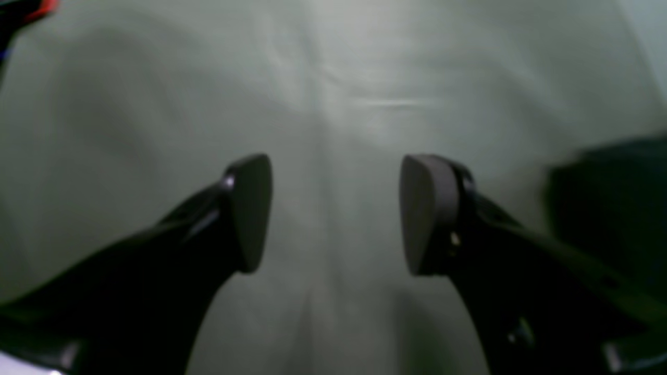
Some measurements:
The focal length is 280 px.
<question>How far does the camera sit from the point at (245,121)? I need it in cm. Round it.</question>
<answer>22 centimeters</answer>
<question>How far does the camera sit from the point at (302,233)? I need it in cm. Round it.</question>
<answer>19 centimeters</answer>
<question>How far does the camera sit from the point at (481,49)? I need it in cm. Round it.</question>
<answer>21 centimeters</answer>
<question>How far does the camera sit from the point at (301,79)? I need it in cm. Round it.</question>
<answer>22 centimeters</answer>
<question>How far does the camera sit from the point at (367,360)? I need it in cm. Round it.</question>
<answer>17 centimeters</answer>
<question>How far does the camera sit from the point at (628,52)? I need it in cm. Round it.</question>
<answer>19 centimeters</answer>
